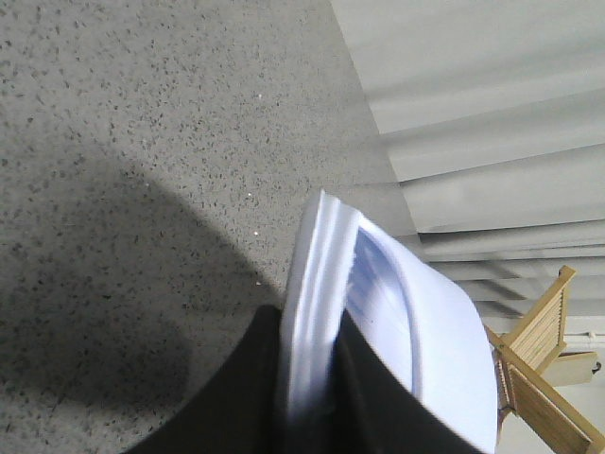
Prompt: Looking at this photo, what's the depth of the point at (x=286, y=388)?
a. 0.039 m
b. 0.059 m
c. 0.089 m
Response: c

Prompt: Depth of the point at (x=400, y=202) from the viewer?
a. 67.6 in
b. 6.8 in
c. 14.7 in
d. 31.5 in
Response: d

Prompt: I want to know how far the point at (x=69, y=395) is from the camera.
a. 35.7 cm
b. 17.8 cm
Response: b

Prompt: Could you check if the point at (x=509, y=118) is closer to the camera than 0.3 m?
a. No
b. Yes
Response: a

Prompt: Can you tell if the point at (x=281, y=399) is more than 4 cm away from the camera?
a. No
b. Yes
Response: b

